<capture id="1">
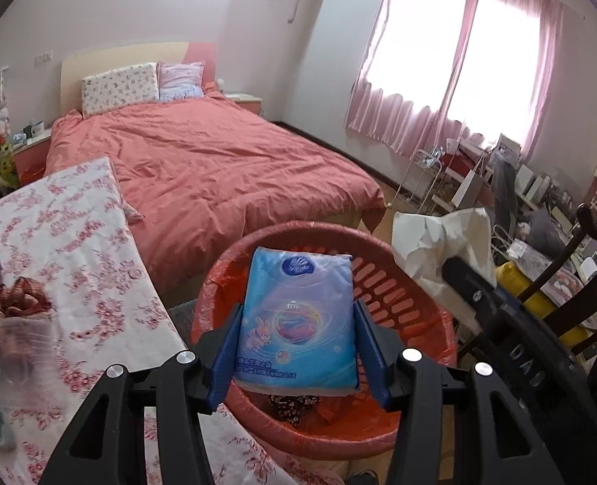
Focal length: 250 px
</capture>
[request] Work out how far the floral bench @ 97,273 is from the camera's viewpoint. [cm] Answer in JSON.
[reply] {"value_cm": 18.6}
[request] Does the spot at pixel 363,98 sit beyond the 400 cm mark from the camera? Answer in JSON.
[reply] {"value": false}
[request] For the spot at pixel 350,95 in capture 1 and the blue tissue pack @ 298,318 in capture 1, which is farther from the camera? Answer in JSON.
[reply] {"value": "spot at pixel 350,95 in capture 1"}
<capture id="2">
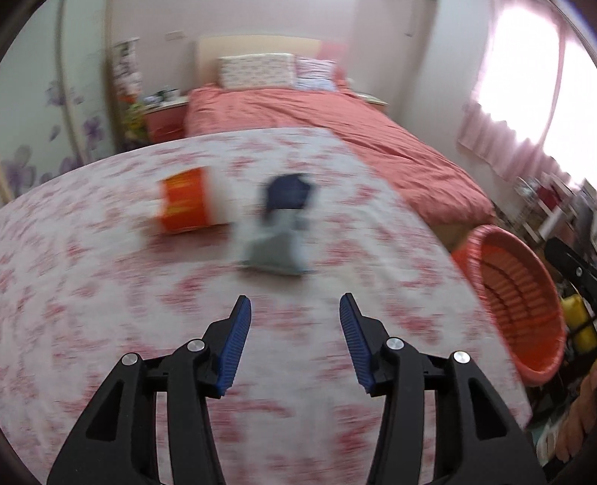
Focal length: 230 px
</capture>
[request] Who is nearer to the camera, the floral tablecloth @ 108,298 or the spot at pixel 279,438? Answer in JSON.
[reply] {"value": "spot at pixel 279,438"}
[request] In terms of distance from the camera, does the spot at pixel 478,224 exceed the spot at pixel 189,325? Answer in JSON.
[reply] {"value": true}
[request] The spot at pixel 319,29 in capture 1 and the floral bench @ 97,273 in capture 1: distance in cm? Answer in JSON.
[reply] {"value_cm": 323.1}
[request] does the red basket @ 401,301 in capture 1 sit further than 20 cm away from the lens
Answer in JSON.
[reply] {"value": true}
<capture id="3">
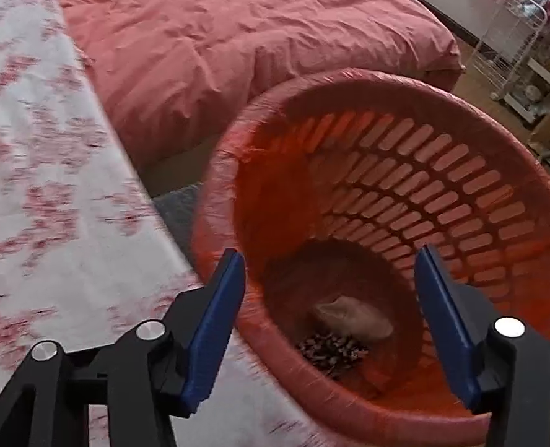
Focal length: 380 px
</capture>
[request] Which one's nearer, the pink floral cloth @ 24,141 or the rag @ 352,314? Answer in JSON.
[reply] {"value": "pink floral cloth"}
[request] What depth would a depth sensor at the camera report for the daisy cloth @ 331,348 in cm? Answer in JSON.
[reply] {"value_cm": 39.4}
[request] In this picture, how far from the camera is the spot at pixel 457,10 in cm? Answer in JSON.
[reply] {"value_cm": 194.5}
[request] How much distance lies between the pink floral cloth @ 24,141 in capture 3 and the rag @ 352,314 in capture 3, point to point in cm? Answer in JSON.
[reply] {"value_cm": 34.7}
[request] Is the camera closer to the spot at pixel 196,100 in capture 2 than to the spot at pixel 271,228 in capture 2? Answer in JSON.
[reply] {"value": false}
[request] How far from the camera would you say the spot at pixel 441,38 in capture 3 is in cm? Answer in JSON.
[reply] {"value_cm": 96.6}
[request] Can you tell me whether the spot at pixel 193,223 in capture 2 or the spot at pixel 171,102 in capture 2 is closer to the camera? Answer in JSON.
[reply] {"value": "spot at pixel 193,223 in capture 2"}
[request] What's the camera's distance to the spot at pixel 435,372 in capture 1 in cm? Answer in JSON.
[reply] {"value_cm": 6.0}
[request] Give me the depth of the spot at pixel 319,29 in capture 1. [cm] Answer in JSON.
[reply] {"value_cm": 216.1}
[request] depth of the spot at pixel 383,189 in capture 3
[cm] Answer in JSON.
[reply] {"value_cm": 37.9}
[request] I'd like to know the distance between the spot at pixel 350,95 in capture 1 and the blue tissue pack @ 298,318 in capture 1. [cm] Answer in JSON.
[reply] {"value_cm": 271.5}
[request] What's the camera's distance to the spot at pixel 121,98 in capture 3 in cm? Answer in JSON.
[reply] {"value_cm": 55.8}
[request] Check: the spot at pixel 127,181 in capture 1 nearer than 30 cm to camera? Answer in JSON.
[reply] {"value": false}
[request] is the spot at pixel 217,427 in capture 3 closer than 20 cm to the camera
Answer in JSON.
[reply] {"value": true}
